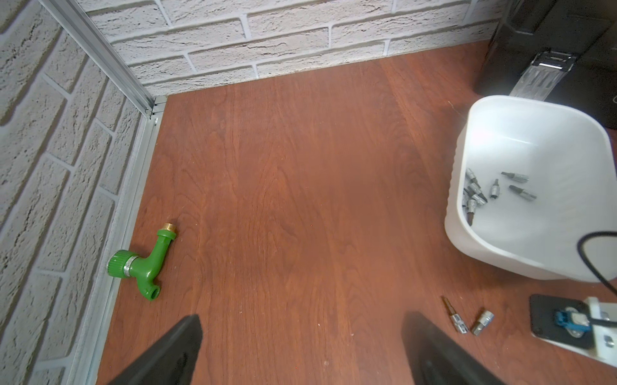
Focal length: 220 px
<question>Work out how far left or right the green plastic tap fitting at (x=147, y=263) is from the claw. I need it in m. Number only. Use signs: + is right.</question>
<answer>-0.237</answer>
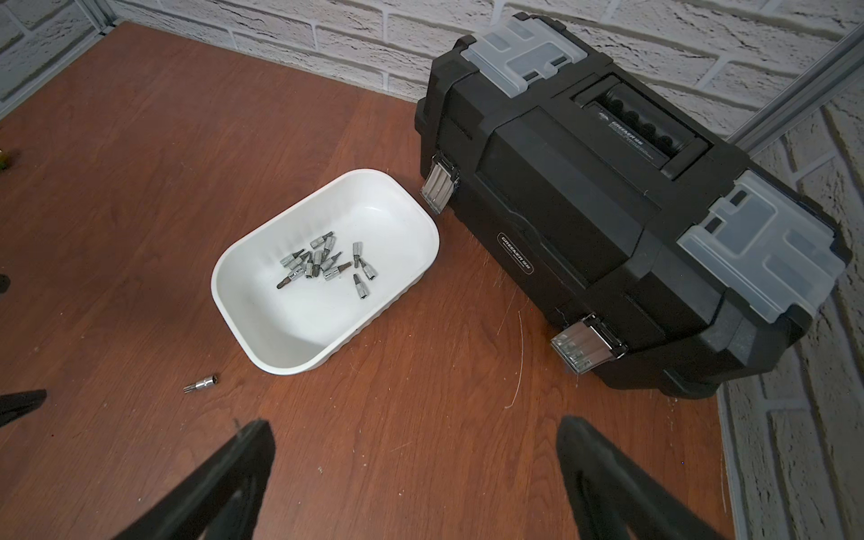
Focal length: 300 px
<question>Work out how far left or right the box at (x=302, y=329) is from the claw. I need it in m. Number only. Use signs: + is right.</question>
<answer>-0.145</answer>
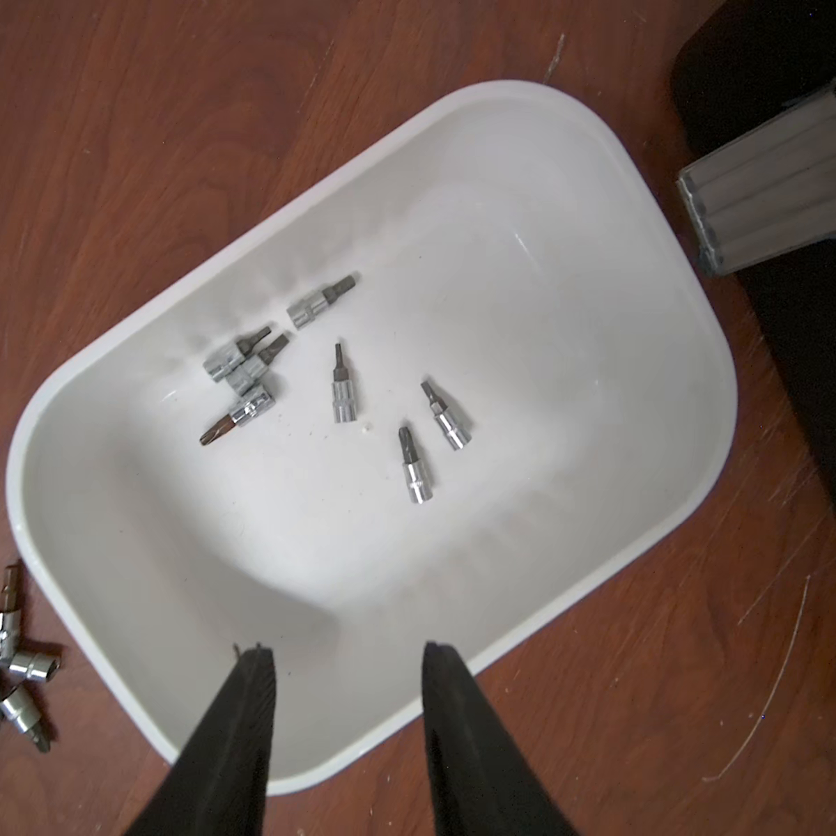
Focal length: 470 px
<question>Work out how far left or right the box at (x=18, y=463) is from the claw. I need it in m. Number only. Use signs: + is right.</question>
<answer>-0.116</answer>
